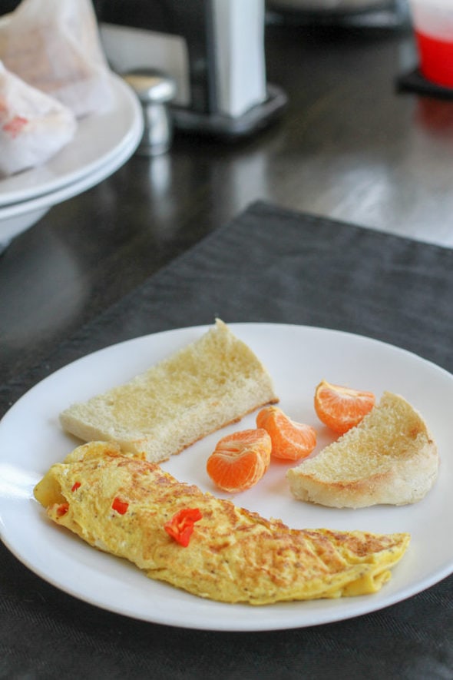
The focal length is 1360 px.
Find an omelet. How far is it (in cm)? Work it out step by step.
Pixel: (206, 534)
Opposite edges: (38, 485), (381, 583)
Size in pixels = √((381 − 38)² + (583 − 485)²) = 357 px
Physical size ≈ 15.7 cm
Depth = focal length × physical size / size in pixels = 1360 × 15.7 / 357 = 59.8 cm
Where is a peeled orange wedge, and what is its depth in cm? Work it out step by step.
Pixel: (239, 459)
Opposite edges: (214, 483), (268, 434)
Size in pixels = √((268 − 214)² + (483 − 434)²) = 73 px
Physical size ≈ 3.5 cm
Depth = focal length × physical size / size in pixels = 1360 × 3.5 / 73 = 65.2 cm
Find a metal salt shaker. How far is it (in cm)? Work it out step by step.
Pixel: (153, 108)
Opposite edges: (149, 68), (158, 154)
Size in pixels = √((158 − 149)² + (154 − 68)²) = 86 px
Physical size ≈ 6.8 cm
Depth = focal length × physical size / size in pixels = 1360 × 6.8 / 86 = 107.5 cm
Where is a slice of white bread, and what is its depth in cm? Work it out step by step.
Pixel: (176, 399)
Opposite edges: (77, 436), (262, 366)
Size in pixels = √((262 − 77)² + (436 − 366)²) = 198 px
Physical size ≈ 10.3 cm
Depth = focal length × physical size / size in pixels = 1360 × 10.3 / 198 = 70.7 cm
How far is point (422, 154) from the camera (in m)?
1.079
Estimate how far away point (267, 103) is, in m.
1.130
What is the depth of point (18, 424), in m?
0.684
